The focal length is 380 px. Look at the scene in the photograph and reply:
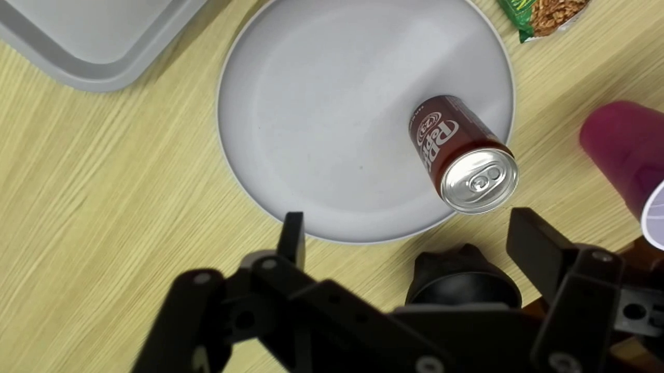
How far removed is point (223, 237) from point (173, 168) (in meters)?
0.098

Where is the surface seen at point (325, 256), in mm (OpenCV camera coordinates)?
(-12, 87, 446)

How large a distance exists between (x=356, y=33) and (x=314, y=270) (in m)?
0.275

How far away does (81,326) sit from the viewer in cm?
51.7

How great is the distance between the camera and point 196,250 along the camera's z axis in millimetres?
442

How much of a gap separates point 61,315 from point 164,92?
37.2 cm

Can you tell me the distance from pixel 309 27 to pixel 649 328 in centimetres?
28.2

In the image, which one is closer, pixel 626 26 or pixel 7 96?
pixel 626 26

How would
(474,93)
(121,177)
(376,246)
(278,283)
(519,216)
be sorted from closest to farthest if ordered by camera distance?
(278,283), (519,216), (474,93), (121,177), (376,246)

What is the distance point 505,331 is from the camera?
8.6cm

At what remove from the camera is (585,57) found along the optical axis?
0.323 m

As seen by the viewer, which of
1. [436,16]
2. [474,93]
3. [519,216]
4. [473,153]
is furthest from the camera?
[474,93]

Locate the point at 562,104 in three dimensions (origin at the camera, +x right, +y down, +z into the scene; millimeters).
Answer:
(206, -71, 345)

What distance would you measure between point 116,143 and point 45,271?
22.4 centimetres

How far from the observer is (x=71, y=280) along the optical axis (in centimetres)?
46.8

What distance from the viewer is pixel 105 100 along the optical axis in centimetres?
34.4

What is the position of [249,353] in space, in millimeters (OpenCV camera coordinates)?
(-124, 247, 547)

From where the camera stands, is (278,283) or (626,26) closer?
(278,283)

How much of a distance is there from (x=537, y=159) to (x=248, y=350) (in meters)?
0.454

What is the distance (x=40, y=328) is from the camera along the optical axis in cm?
52.1

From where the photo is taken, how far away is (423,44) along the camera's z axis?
314 millimetres

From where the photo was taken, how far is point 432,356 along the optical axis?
7.0 cm
